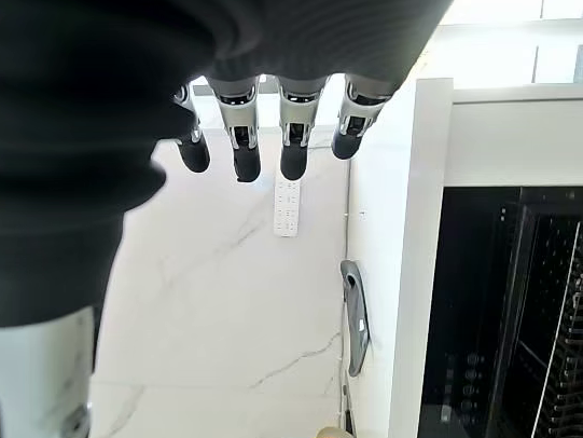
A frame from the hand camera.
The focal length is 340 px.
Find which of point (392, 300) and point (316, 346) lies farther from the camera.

point (316, 346)

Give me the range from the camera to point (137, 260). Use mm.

1005 millimeters

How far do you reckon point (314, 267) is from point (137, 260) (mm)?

539 millimeters

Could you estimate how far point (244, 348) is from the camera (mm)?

1057 millimeters

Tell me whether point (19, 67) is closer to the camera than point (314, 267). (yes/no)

yes

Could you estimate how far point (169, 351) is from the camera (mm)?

1068 millimeters

